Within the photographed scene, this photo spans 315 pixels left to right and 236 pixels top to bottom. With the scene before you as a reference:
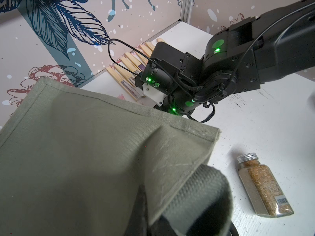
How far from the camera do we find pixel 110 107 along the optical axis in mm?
147

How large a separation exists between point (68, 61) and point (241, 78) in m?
0.521

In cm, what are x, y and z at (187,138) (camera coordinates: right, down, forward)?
(2.2, 1.5, 10.3)

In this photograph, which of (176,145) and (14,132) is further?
(14,132)

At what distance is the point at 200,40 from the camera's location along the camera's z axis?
2.014 ft

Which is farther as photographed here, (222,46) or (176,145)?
(222,46)

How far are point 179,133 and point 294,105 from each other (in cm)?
53.5

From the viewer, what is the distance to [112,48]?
1.767ft

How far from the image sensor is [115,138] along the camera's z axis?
12.2cm

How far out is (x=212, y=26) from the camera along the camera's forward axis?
672mm

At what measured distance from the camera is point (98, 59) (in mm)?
522

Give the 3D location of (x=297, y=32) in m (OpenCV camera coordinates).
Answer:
(0.131, -0.076, 0.135)

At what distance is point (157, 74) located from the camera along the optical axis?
0.216 metres

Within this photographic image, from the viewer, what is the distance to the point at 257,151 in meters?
0.379

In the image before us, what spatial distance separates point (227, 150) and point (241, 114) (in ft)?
0.424

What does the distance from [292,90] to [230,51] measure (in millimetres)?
468

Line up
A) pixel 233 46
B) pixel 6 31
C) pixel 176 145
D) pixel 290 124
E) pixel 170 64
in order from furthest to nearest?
pixel 290 124 → pixel 6 31 → pixel 170 64 → pixel 233 46 → pixel 176 145

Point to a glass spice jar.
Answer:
(263,187)
